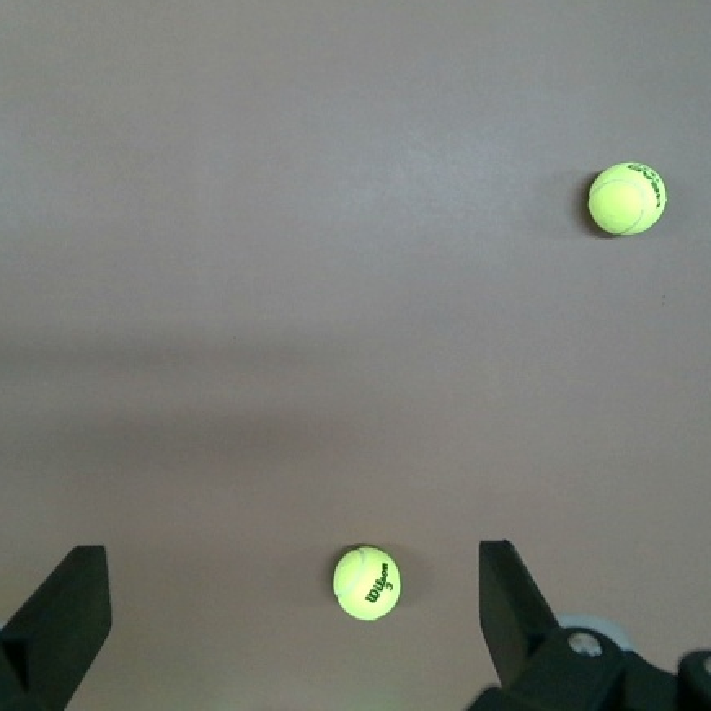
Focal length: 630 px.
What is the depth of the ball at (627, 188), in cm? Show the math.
Real size ≈ 6.5 cm
Edges: (627, 163), (627, 235)
Size in pixels = 235 − 163 = 72 px
Distance = focal length × real size / size in pixels = 630 × 6.5 / 72 = 56.9 cm
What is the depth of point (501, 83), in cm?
60.9
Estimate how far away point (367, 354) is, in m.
0.64
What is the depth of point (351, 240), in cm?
62.9
